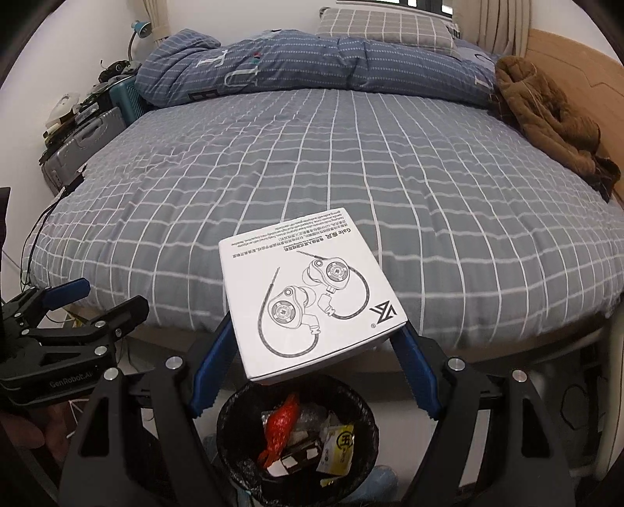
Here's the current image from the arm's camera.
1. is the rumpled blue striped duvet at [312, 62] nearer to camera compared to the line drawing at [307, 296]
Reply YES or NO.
NO
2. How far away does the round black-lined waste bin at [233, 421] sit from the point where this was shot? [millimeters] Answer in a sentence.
Looking through the camera, the round black-lined waste bin at [233, 421] is about 352 mm away.
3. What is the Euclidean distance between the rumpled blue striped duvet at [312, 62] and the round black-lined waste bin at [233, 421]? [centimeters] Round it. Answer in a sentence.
The actual distance between the rumpled blue striped duvet at [312, 62] and the round black-lined waste bin at [233, 421] is close to 103 cm.
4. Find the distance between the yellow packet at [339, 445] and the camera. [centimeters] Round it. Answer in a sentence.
The estimated depth of the yellow packet at [339, 445] from the camera is 36 cm.
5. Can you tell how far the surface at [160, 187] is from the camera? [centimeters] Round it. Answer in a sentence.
Measured from the camera, the surface at [160, 187] is 32 cm away.
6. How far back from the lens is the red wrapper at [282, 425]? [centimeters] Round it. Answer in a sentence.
The z-distance from the camera to the red wrapper at [282, 425] is 40 cm.
